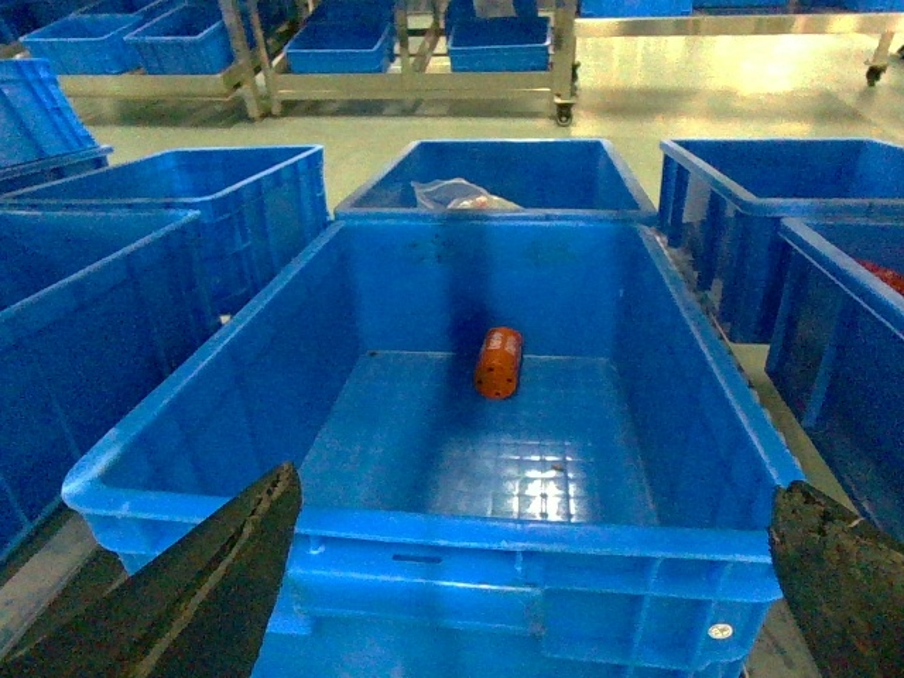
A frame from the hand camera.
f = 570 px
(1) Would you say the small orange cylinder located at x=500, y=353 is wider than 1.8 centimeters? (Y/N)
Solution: Y
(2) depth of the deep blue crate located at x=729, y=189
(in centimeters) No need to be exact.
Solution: ~65 centimeters
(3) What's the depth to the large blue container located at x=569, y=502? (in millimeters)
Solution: ~467 millimeters
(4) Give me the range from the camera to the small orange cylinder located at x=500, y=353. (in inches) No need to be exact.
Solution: ~24 inches
